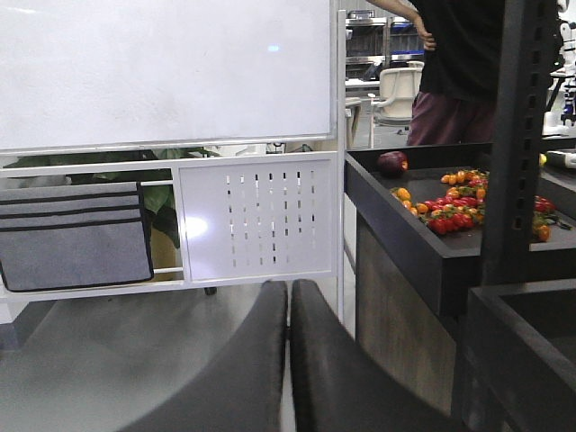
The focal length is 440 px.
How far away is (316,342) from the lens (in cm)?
8.5

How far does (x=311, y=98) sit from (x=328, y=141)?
0.133 m

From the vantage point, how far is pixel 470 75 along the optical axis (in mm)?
1669

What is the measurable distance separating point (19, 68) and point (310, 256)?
895 millimetres

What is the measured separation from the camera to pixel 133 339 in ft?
5.756

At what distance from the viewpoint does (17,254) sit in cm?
121.2

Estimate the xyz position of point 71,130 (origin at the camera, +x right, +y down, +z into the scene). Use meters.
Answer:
(-0.540, -0.183, 1.134)

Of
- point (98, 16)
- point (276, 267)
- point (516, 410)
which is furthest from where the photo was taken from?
point (276, 267)

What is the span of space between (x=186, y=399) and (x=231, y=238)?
122.2 cm

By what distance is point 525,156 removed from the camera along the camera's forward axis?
54.6 centimetres

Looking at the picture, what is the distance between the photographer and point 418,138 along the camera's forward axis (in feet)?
6.319

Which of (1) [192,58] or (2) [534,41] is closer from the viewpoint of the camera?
(2) [534,41]

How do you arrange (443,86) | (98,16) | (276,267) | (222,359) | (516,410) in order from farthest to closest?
(443,86) → (276,267) → (98,16) → (516,410) → (222,359)

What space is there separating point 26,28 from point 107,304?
1312 millimetres

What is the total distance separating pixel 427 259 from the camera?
2.357 feet

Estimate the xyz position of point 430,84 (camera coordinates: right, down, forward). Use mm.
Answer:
(593, -487, 1825)

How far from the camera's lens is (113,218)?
1203mm

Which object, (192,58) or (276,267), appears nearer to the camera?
(192,58)

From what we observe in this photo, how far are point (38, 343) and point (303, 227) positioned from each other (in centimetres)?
121.1

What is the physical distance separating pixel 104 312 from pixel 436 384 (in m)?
1.533

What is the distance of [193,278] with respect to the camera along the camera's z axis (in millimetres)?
1306

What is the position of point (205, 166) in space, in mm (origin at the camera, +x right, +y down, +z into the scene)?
(-214, -99, 1196)

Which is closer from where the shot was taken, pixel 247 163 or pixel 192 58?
pixel 192 58
